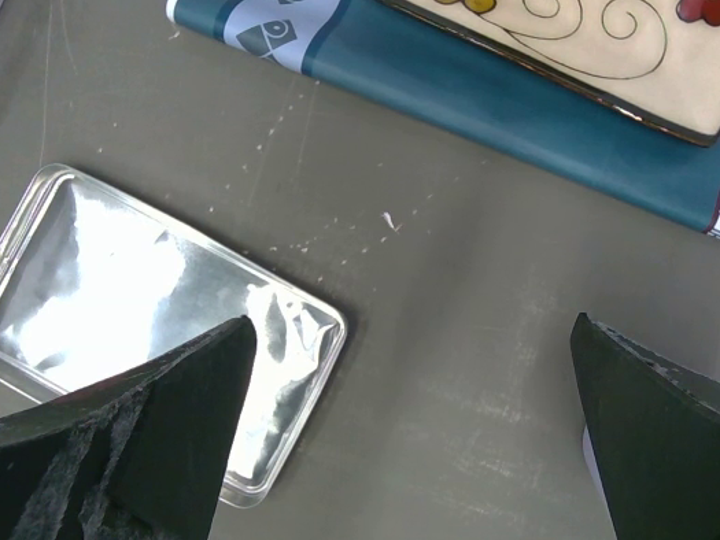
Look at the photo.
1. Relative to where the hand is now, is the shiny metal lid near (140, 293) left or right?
left
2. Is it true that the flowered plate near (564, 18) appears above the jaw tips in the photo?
yep
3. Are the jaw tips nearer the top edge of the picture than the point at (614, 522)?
yep
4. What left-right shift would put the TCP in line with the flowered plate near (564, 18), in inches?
right 3.0 in
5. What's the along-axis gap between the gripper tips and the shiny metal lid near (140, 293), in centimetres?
9.5 cm
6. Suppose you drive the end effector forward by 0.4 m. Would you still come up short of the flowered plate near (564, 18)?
nope
